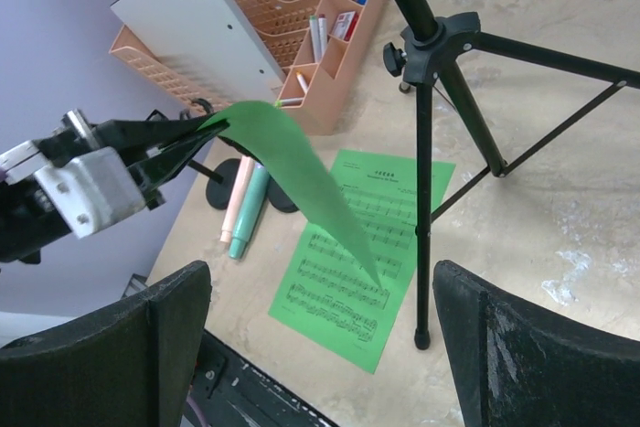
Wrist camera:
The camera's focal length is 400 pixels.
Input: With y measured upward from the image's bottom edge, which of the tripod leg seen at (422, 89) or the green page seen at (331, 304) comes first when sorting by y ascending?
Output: the green page
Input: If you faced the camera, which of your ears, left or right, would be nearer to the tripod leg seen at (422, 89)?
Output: left
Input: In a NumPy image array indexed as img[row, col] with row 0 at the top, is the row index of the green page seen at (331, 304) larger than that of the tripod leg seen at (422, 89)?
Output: yes
